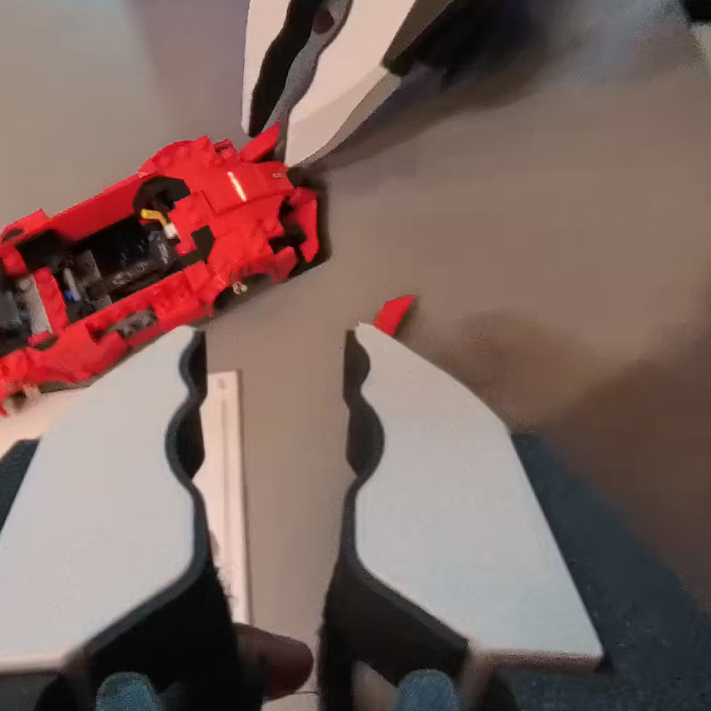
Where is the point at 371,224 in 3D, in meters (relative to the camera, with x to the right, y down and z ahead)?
(0.004, -0.053, 0.241)

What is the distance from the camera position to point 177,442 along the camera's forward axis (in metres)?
0.090

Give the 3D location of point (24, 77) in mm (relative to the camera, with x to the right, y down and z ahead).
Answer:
(-173, -144, 284)

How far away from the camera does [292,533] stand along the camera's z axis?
0.194 meters

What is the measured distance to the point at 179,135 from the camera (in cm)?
26.4

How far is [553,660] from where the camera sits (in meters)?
0.065

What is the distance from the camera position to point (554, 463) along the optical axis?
9.3 centimetres

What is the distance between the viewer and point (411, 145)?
25.6 centimetres

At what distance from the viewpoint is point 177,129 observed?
26.6cm

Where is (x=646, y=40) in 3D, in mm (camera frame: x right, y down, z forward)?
(119, -133, 272)

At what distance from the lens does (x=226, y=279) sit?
0.206 metres

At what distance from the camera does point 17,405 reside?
214 millimetres
